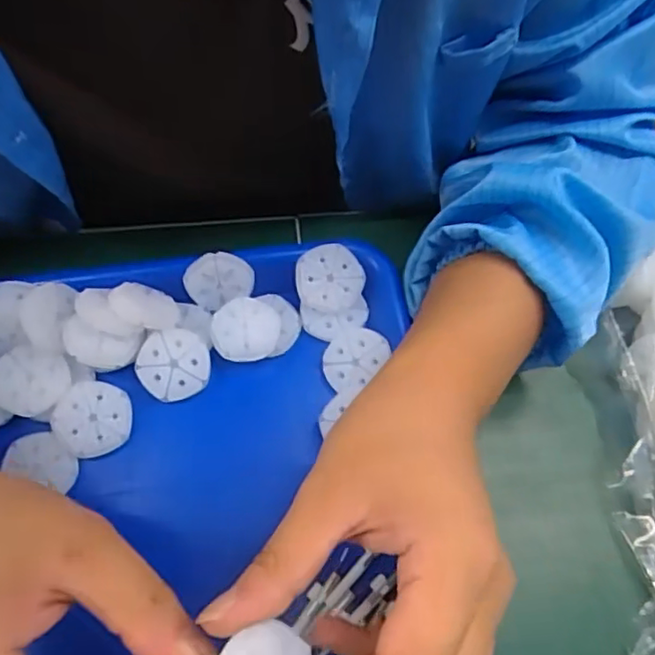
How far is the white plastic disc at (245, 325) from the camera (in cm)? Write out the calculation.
Opposite edges: (210, 329), (280, 329)
True size ≈ 3.9 cm
Size in pixels = 280 − 210 = 70 px
Focal length ≈ 610 px
Depth = focal length × true size / size in pixels = 610 × 3.9 / 70 = 34.0 cm
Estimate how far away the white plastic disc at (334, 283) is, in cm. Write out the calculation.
Opposite edges: (330, 243), (330, 314)
True size ≈ 4.0 cm
Size in pixels = 314 − 243 = 71 px
Depth = focal length × true size / size in pixels = 610 × 4.0 / 71 = 34.4 cm
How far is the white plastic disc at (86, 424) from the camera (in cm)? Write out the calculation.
Opposite edges: (50, 419), (132, 419)
True size ≈ 4.3 cm
Size in pixels = 132 − 50 = 82 px
Depth = focal length × true size / size in pixels = 610 × 4.3 / 82 = 32.0 cm
